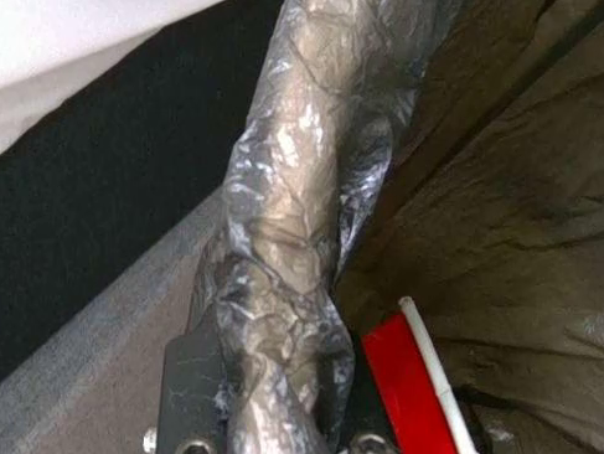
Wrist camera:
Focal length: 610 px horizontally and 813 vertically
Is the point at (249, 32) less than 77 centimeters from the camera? yes
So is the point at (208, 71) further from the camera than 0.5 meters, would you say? no
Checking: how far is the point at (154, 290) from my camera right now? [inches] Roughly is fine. It's roughly 16 inches from the lens.
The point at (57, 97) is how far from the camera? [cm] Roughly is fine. 28 centimeters, roughly.
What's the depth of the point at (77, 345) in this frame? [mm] That's 371 millimeters.
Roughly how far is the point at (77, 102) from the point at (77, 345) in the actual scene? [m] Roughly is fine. Around 0.13 meters.
